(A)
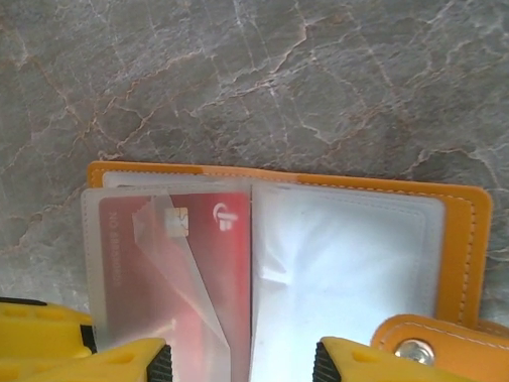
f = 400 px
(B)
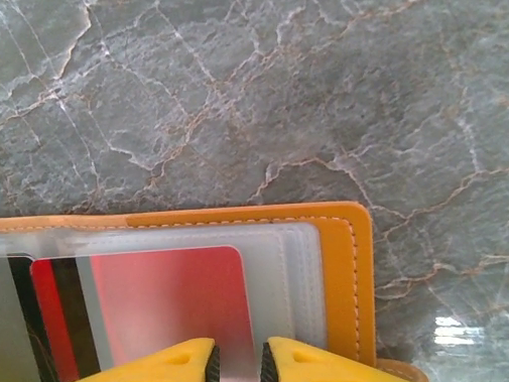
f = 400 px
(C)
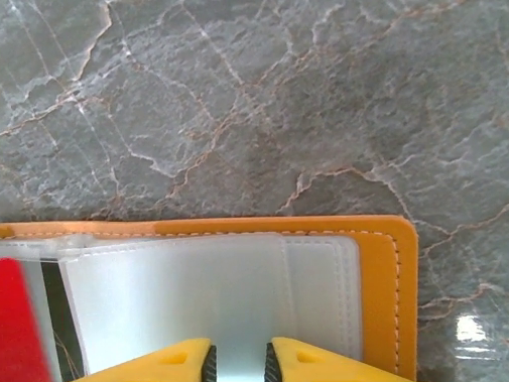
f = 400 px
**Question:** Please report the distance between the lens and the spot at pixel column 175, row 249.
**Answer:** 91mm

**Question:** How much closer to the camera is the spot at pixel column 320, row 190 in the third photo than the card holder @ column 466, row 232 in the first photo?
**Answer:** 35mm

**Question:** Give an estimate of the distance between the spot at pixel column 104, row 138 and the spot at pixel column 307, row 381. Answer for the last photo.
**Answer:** 71mm

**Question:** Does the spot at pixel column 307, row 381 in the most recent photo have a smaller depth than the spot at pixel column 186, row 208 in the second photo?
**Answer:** yes

